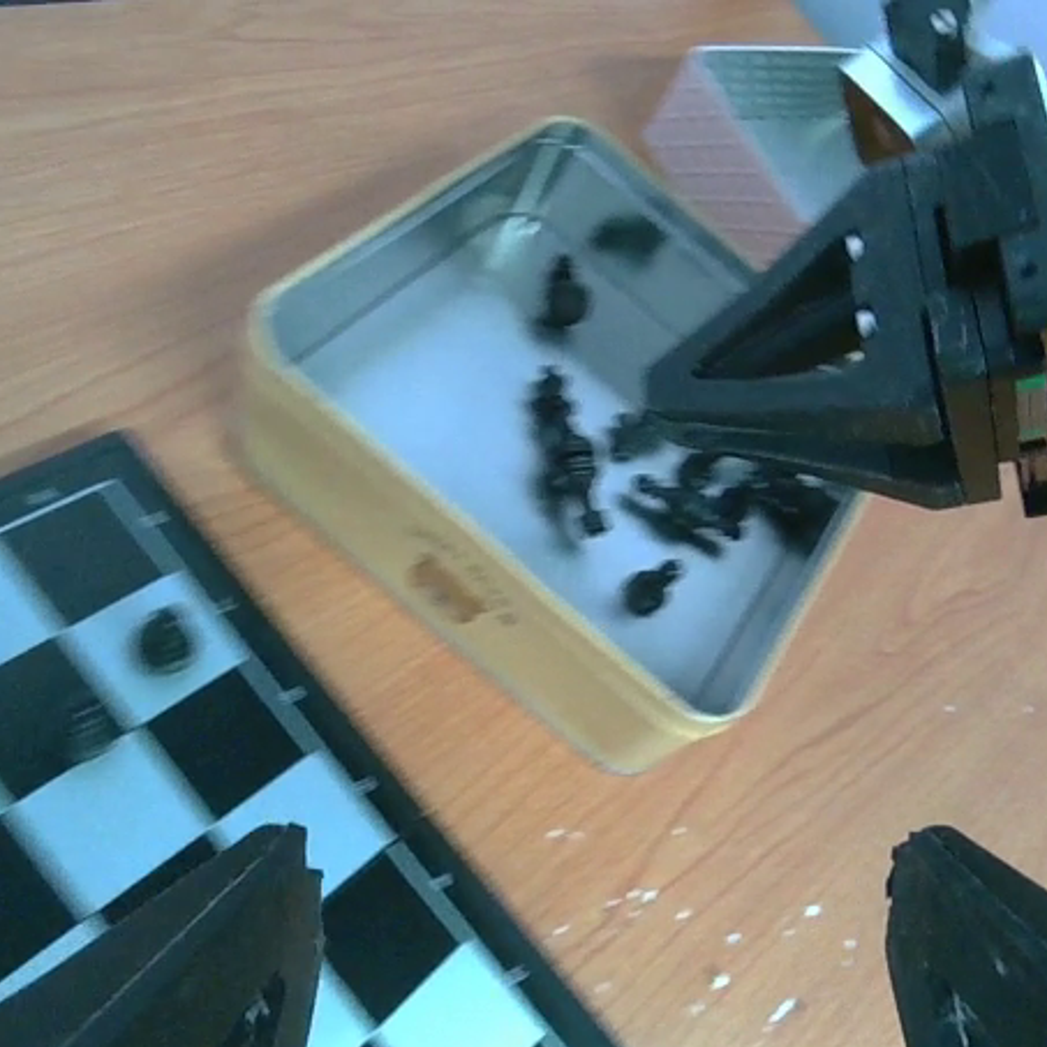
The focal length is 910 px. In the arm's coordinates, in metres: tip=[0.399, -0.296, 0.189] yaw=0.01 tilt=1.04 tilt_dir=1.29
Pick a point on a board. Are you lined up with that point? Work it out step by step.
Board: at (12, 595)
Going straight down, the gripper lands at: (325, 1005)
Gap right in the image ~ -0.093 m
Gap up in the image ~ 0.090 m
Image right, in the arm's axes = (cos(yaw), sin(yaw)) = (cos(0.01), sin(0.01)) = (1.000, 0.010)
Image up, in the arm's axes = (-sin(yaw), cos(yaw)) = (-0.010, 1.000)
Move = gap right * image right + gap up * image up = -0.093 * (1.000, 0.010) + 0.090 * (-0.010, 1.000) = (-0.094, 0.089) m
Goal = tip + move = (0.399, -0.296) + (-0.094, 0.089) = (0.305, -0.207) m
Distance to move = sqrt((-0.094)**2 + 0.089**2) = 0.129 m
Lined up (within 0.02 m)? 0.129 >= 0.02, so no
